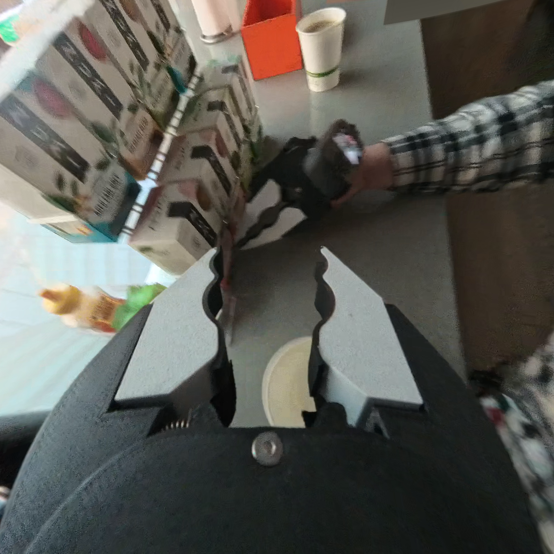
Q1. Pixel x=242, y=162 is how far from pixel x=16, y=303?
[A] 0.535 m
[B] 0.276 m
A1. A

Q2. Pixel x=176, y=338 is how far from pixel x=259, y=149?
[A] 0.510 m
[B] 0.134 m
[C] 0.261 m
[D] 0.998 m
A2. A

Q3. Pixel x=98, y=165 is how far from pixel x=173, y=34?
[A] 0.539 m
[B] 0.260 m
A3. B

